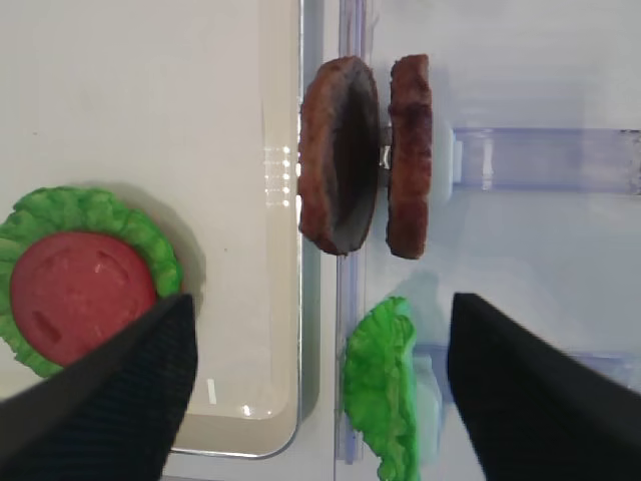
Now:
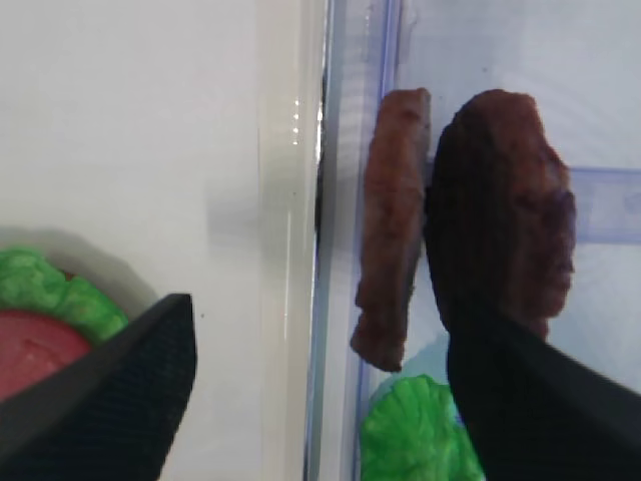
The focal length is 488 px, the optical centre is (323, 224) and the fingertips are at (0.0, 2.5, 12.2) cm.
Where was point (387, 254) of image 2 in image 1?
[310, 152]
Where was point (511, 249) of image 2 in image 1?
[392, 146]
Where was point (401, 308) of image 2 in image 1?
[323, 191]
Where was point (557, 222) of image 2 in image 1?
[415, 122]
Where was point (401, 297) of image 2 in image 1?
[322, 183]
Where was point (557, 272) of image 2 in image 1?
[417, 157]
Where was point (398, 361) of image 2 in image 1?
[330, 235]
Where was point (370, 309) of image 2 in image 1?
[304, 194]
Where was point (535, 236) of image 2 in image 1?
[401, 133]
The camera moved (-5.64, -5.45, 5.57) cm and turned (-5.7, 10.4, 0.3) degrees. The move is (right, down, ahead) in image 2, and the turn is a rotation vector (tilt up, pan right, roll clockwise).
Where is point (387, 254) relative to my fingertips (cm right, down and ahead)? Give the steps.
Match in image 1: (310, 152)
Lens distortion: small
Without the rotation = (310, 152) rotated by (5.7, -10.4, -0.3) degrees = (218, 99)
Shift in x = 218 - 387 = -169 px
Pixels from centre = 218 - 323 = -105 px
Depth = (focal length * move right - pixels from centre * move ahead) / shift = (488 * (-5.64) - (-105) * 5.57) / (-169) = (-2752.32 - (-584.85)) / (-169) = -2167.47 / (-169) = 12.8 cm
Right of the camera = (x - centre x) * depth / focal length = (387 - 323) * 12.8 / 488 = 1.7 cm
Down from the camera = (y - centre y) * depth / focal length = (254 - 224) * 12.8 / 488 = 0.8 cm
From the fingertips = (right, down, depth) - fingertips = (1.7, 0.8, 12.8) - (0.0, 2.5, 12.2) = (1.7, -1.7, 0.6) cm
Between the fingers? maybe
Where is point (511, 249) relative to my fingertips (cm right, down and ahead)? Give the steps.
Match in image 1: (392, 146)
Lens distortion: small
Without the rotation = (392, 146) rotated by (5.7, -10.4, -0.3) degrees = (303, 96)
Shift in x = 303 - 511 = -208 px
Pixels from centre = 303 - 323 = -20 px
Depth = (focal length * move right - pixels from centre * move ahead) / shift = (488 * (-5.64) - (-20) * 5.57) / (-208) = (-2752.32 - (-111.4)) / (-208) = -2640.92 / (-208) = 12.7 cm
Right of the camera = (x - centre x) * depth / focal length = (511 - 323) * 12.7 / 488 = 4.9 cm
Down from the camera = (y - centre y) * depth / focal length = (249 - 224) * 12.7 / 488 = 0.7 cm
From the fingertips = (right, down, depth) - fingertips = (4.9, 0.7, 12.7) - (0.0, 2.5, 12.2) = (4.9, -1.8, 0.5) cm
Between the fingers? maybe
